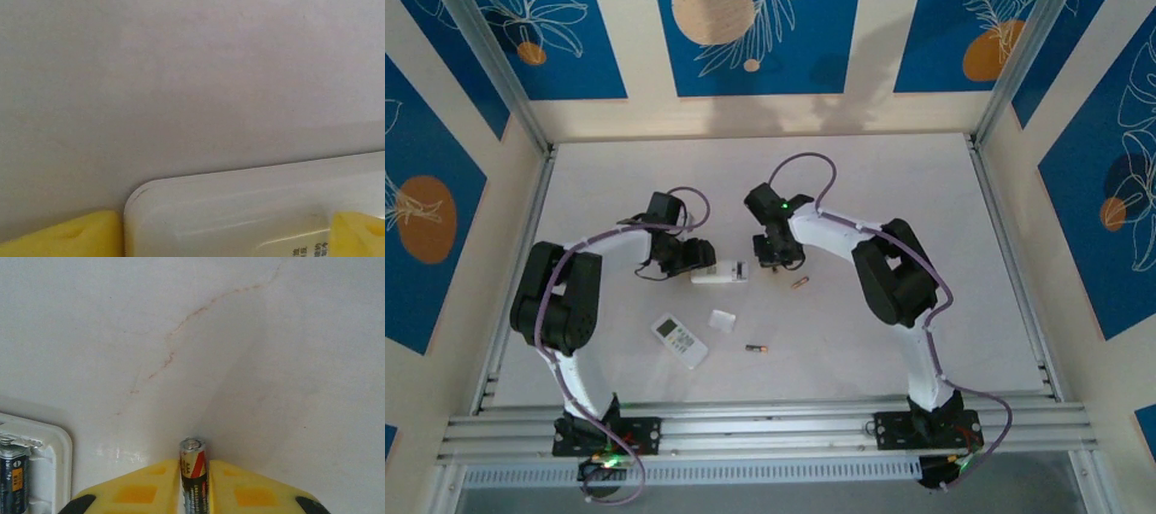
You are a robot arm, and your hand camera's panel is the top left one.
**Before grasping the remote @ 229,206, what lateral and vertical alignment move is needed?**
Needs 0.1 cm to the right and 0.9 cm up to point at the remote @ 229,206.

